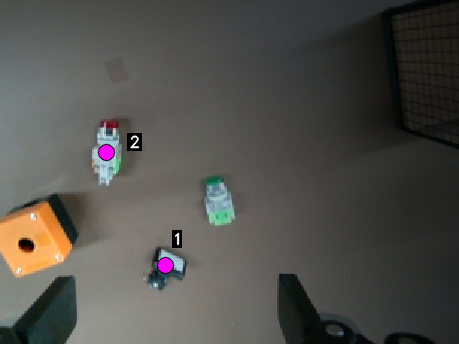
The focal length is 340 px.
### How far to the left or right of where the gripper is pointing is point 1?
It comes to 4.0cm left.

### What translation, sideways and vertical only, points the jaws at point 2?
Needs 11.1cm left and 3.9cm up to point at point 2.

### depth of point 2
It's roughly 43.8cm from the lens.

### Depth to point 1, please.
Somewhere near 48.8cm.

